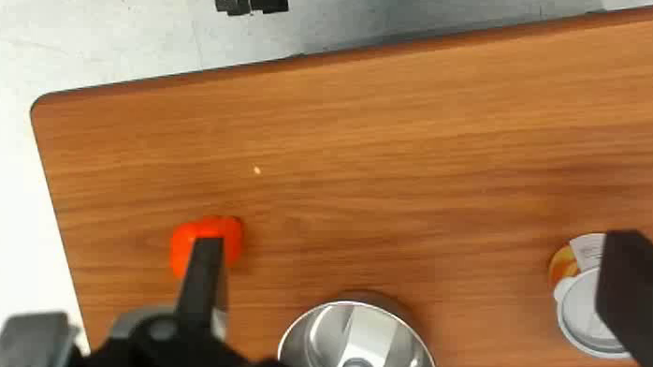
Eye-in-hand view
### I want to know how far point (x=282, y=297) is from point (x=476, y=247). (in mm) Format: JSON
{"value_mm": 159}

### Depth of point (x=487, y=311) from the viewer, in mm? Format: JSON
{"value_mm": 520}

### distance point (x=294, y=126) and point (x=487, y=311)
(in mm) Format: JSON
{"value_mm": 200}

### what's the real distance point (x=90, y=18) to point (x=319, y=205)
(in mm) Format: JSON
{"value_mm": 1019}

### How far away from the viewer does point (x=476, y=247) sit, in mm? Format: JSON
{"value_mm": 508}

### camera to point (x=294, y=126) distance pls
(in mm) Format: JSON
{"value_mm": 509}

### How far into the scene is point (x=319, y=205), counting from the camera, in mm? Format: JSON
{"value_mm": 525}

